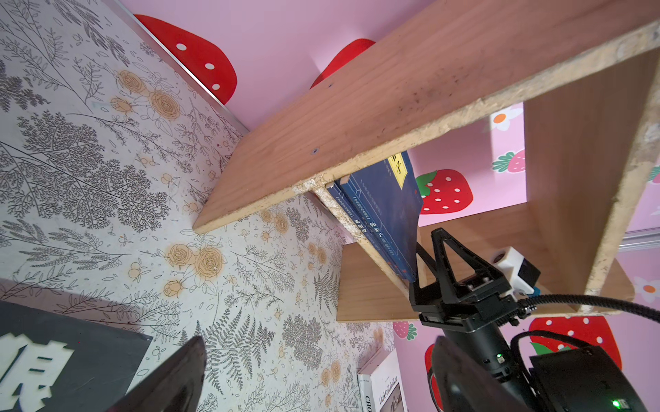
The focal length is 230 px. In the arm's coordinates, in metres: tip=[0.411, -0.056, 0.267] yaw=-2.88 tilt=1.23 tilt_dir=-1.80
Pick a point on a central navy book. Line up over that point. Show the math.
Central navy book: pixel (381, 189)
Spot straight below the gripper: (119, 355)
Error right in the picture ≈ 0.124 m
Error up in the picture ≈ 0.147 m
Picture right, in the arm's axes = (cos(yaw), sin(yaw)) = (cos(-2.88), sin(-2.88)) = (-0.966, -0.259)
Picture up, in the arm's axes = (-sin(yaw), cos(yaw)) = (0.259, -0.966)
Move = error right · picture right + error up · picture up = 0.124 · (-0.966, -0.259) + 0.147 · (0.259, -0.966) = (-0.082, -0.174) m
New position = tip + move = (0.411, -0.056) + (-0.082, -0.174) = (0.329, -0.230) m
Distance to move = √((-0.082)² + (-0.174)²) = 0.192 m
Lined up to begin with (within 0.02 m)? 0.192 ≥ 0.02, so no
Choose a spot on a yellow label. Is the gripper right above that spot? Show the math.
Yellow label: pixel (399, 166)
Spot straight below the gripper: (119, 355)
Error right in the picture ≈ 0.166 m
Error up in the picture ≈ 0.199 m
Picture right, in the arm's axes = (cos(yaw), sin(yaw)) = (cos(-2.88), sin(-2.88)) = (-0.966, -0.259)
Picture up, in the arm's axes = (-sin(yaw), cos(yaw)) = (0.259, -0.966)
Move = error right · picture right + error up · picture up = 0.166 · (-0.966, -0.259) + 0.199 · (0.259, -0.966) = (-0.109, -0.235) m
New position = tip + move = (0.411, -0.056) + (-0.109, -0.235) = (0.302, -0.291) m
Distance to move = √((-0.109)² + (-0.235)²) = 0.259 m
Lined up (within 0.02 m)? 0.259 ≥ 0.02, so no
